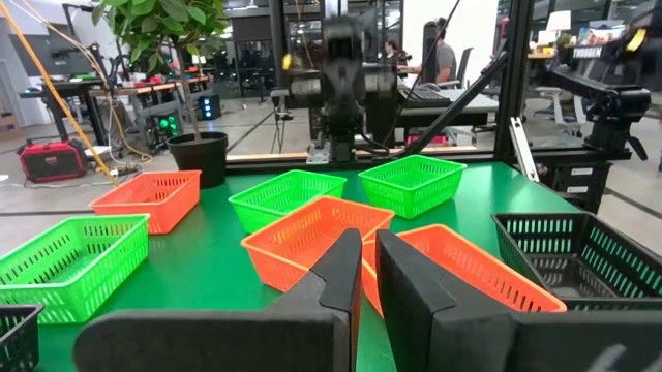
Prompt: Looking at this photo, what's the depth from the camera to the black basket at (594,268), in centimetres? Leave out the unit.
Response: 37.1

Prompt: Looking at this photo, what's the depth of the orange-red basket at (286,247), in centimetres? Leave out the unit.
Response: 42.9

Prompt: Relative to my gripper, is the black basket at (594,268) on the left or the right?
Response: right

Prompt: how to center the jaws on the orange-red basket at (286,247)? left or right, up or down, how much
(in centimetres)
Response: 7.2 to the left, then 16.1 down

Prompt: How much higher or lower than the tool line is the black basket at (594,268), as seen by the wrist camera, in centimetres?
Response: 15.5 down

